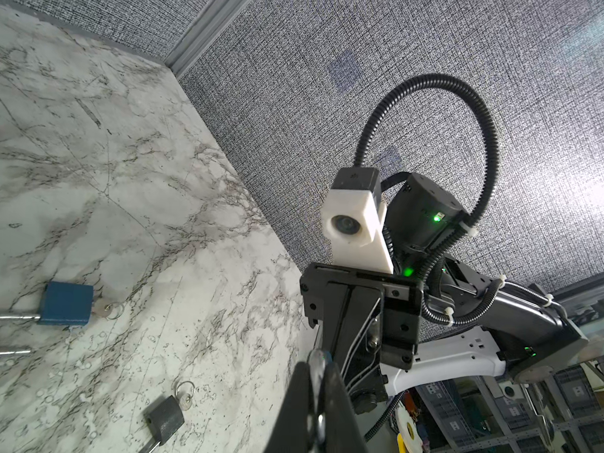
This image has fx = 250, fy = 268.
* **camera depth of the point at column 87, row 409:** 23.5 centimeters.
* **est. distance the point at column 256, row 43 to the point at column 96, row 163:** 47.7 centimeters.
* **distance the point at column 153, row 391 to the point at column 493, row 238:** 75.7 centimeters.
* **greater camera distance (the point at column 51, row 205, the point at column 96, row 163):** The point at column 96, row 163.
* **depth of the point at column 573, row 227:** 57.8 centimeters.
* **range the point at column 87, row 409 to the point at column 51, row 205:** 20.1 centimeters.
